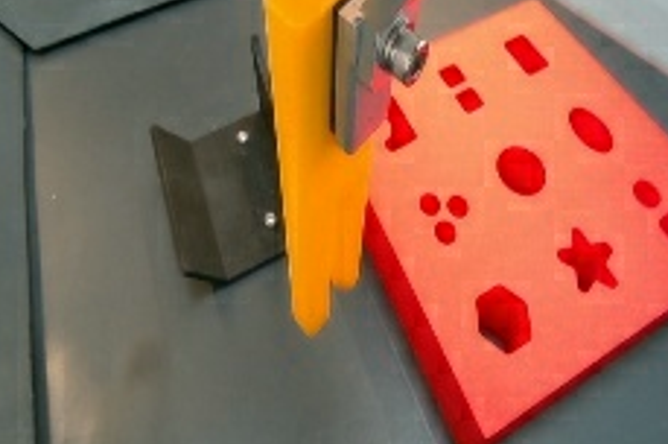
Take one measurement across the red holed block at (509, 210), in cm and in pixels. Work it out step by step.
True size: about 23.2 cm
Edges: (391, 297), (643, 113)
Apparent size = sqrt((643 - 391)^2 + (297 - 113)^2) = 312 px
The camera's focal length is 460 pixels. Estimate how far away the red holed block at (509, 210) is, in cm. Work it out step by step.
Distance = focal length * true size / apparent size = 460 * 23.2 / 312 = 34.2 cm
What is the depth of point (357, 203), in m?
0.20
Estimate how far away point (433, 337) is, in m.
0.29
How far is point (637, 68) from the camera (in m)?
0.45
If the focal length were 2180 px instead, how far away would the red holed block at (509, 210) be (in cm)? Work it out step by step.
Distance = focal length * true size / apparent size = 2180 * 23.2 / 312 = 162.1 cm
